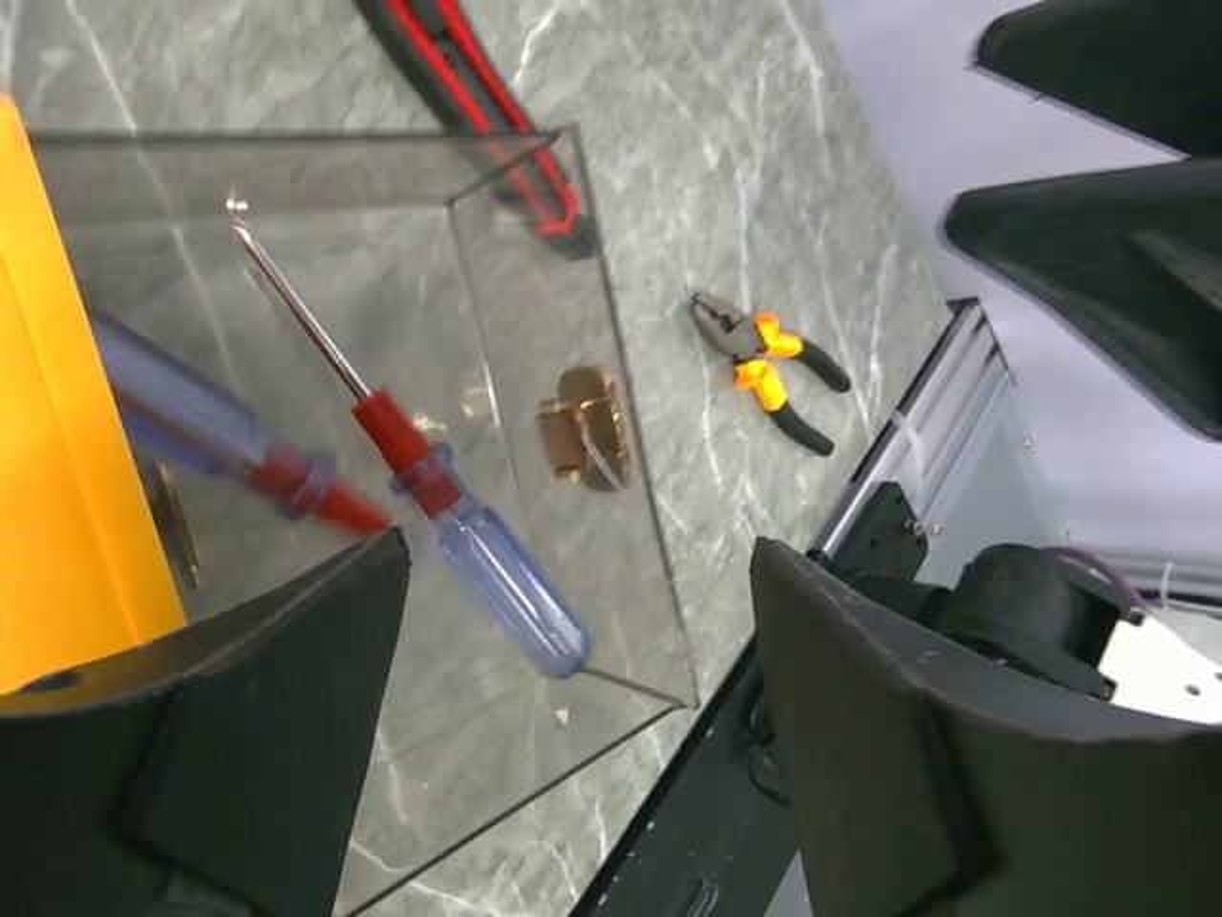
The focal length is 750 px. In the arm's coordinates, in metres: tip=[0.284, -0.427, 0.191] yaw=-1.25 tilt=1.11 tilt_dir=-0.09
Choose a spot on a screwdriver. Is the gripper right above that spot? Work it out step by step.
Screwdriver: at (482, 549)
Going straight down, the gripper lands at: (317, 535)
Error right in the image: about 0.017 m
Error up in the image: about -0.003 m
Image right, in the arm's axes = (cos(yaw), sin(yaw)) = (cos(-1.25), sin(-1.25)) = (0.315, -0.949)
Image up, in the arm's axes = (-sin(yaw), cos(yaw)) = (0.949, 0.315)
Move = error right * image right + error up * image up = 0.017 * (0.315, -0.949) + (-0.003) * (0.949, 0.315) = (0.003, -0.017) m
New position = tip + move = (0.284, -0.427) + (0.003, -0.017) = (0.287, -0.444) m
Distance to move = sqrt(0.003^2 + (-0.017)^2) = 0.017 m
Lined up (within 0.02 m)? 0.017 < 0.02, so yes
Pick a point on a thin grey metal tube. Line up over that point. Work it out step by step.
Thin grey metal tube: at (252, 247)
Going straight down, the gripper lands at: (317, 535)
Error right in the image: about -0.029 m
Error up in the image: about 0.104 m
Image right, in the arm's axes = (cos(yaw), sin(yaw)) = (cos(-1.25), sin(-1.25)) = (0.315, -0.949)
Image up, in the arm's axes = (-sin(yaw), cos(yaw)) = (0.949, 0.315)
Move = error right * image right + error up * image up = -0.029 * (0.315, -0.949) + 0.104 * (0.949, 0.315) = (0.090, 0.060) m
New position = tip + move = (0.284, -0.427) + (0.090, 0.060) = (0.374, -0.367) m
Distance to move = sqrt(0.090^2 + 0.060^2) = 0.108 m
Lined up to begin with (within 0.02 m)? 0.108 >= 0.02, so no
